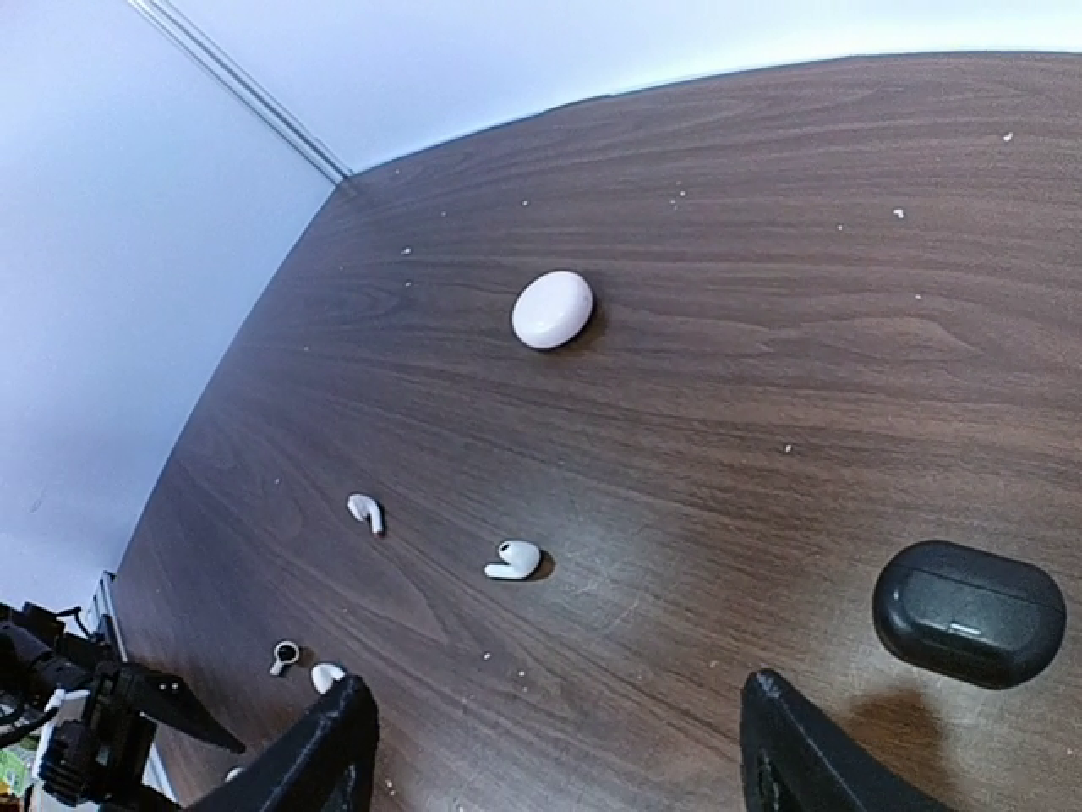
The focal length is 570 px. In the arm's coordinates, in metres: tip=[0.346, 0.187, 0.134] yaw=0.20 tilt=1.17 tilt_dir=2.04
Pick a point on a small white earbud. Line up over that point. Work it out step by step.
Small white earbud: pixel (519, 557)
Going straight down, the gripper lands at: (744, 733)
Error right in the picture ≈ -0.086 m
Error up in the picture ≈ 0.089 m
Picture right, in the arm's axes = (cos(yaw), sin(yaw)) = (cos(0.20), sin(0.20)) = (0.980, 0.199)
Picture up, in the arm's axes = (-sin(yaw), cos(yaw)) = (-0.199, 0.980)
Move = error right × picture right + error up × picture up = -0.086 × (0.980, 0.199) + 0.089 × (-0.199, 0.980) = (-0.102, 0.070) m
New position = tip + move = (0.346, 0.187) + (-0.102, 0.070) = (0.244, 0.257) m
Distance to move = √((-0.102)² + 0.070²) = 0.124 m
Already lined up (within 0.02 m)? 0.124 ≥ 0.02, so no
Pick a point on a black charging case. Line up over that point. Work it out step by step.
Black charging case: pixel (974, 616)
Going straight down, the gripper lands at: (744, 733)
Error right in the picture ≈ 0.085 m
Error up in the picture ≈ 0.014 m
Picture right, in the arm's axes = (cos(yaw), sin(yaw)) = (cos(0.20), sin(0.20)) = (0.980, 0.199)
Picture up, in the arm's axes = (-sin(yaw), cos(yaw)) = (-0.199, 0.980)
Move = error right × picture right + error up × picture up = 0.085 × (0.980, 0.199) + 0.014 × (-0.199, 0.980) = (0.081, 0.031) m
New position = tip + move = (0.346, 0.187) + (0.081, 0.031) = (0.427, 0.218) m
Distance to move = √(0.081² + 0.031²) = 0.087 m
Already lined up (within 0.02 m)? 0.087 ≥ 0.02, so no
